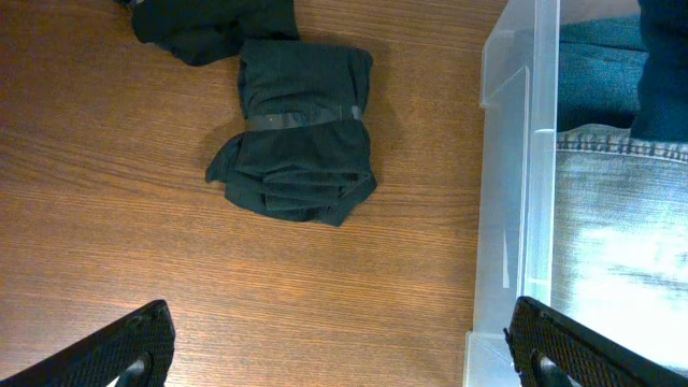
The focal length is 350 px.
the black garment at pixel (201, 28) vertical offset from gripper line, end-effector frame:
up by 0.069 m
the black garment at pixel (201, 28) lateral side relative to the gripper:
left
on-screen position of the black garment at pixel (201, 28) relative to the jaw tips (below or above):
above
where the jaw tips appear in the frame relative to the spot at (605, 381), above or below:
above
